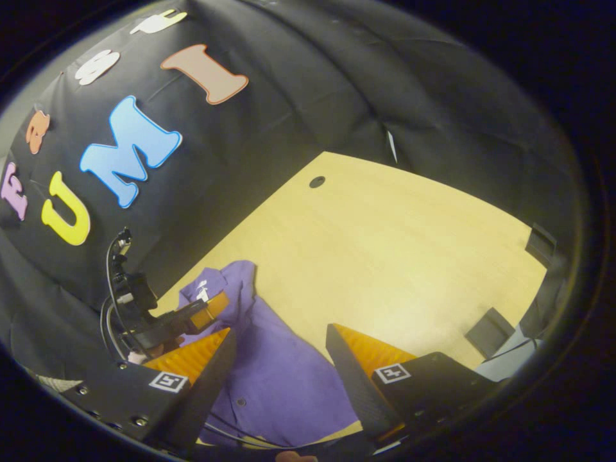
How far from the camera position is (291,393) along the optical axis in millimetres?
215

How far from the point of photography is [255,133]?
0.64 m

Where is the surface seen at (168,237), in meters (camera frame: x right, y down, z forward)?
(-0.518, 0.024, 0.645)

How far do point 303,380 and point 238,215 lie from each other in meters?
0.66

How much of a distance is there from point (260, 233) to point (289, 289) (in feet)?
0.91

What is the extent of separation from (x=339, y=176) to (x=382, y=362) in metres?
0.59

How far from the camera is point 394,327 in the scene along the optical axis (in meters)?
0.24

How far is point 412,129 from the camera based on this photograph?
1.967 feet

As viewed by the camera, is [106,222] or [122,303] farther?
[106,222]

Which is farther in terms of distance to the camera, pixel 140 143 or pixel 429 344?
pixel 140 143

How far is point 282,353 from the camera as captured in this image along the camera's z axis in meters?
0.28

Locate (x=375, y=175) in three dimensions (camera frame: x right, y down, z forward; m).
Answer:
(0.187, -0.168, 0.522)

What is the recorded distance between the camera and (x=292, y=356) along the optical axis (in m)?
0.27

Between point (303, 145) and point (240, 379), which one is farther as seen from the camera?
point (303, 145)

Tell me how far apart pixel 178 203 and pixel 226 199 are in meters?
0.18

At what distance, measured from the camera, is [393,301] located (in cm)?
27.5

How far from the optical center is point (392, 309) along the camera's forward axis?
0.868 ft
